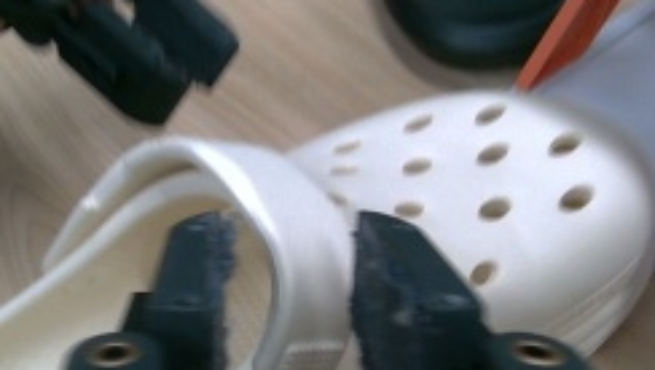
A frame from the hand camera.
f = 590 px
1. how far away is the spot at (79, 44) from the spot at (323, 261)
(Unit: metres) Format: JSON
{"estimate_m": 0.105}
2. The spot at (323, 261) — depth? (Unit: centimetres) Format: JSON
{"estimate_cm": 12.5}
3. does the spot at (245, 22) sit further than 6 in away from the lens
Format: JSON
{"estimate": true}
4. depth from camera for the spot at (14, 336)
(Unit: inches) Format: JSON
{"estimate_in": 7.2}
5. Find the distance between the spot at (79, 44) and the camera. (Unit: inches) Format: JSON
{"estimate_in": 6.7}
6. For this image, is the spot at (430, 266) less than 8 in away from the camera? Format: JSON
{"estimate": true}
